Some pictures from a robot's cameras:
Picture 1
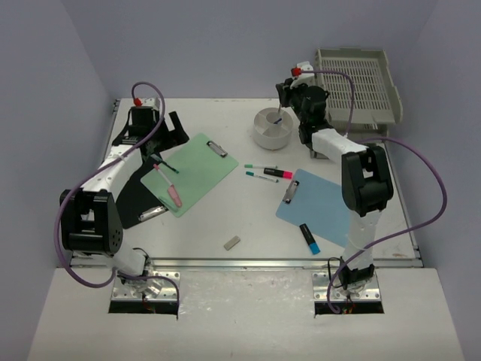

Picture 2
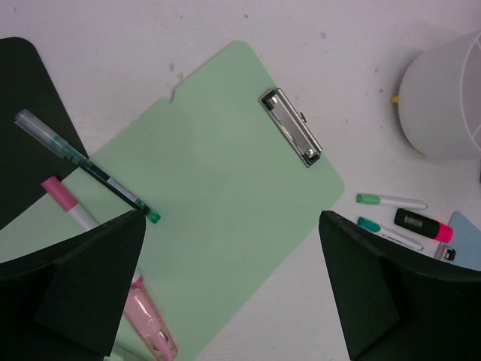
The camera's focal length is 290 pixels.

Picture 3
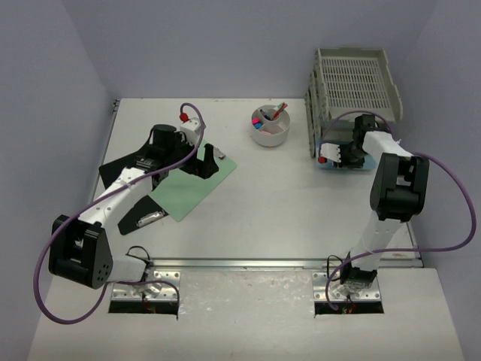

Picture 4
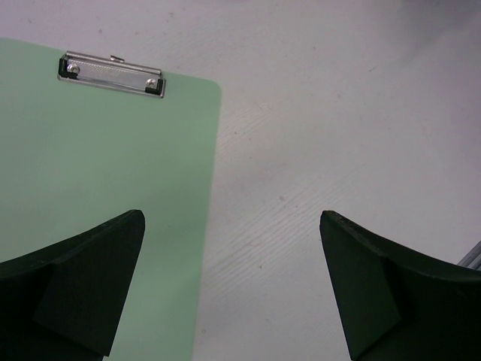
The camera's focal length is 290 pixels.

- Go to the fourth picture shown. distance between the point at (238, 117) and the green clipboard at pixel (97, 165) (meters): 0.15
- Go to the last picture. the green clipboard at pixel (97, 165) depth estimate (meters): 0.29
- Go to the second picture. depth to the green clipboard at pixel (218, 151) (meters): 0.30
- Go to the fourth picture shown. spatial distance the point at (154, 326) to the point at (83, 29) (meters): 0.31
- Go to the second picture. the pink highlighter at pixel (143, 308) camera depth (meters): 0.27
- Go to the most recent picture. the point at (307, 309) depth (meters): 0.33
